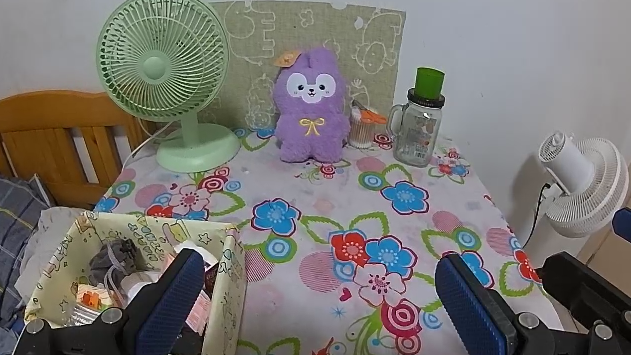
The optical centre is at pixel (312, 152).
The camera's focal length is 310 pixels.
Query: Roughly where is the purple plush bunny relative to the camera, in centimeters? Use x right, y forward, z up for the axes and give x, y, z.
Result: (-0.8, 54.3, 7.3)
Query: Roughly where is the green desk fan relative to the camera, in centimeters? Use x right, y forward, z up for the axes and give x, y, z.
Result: (-21.3, 36.2, 16.5)
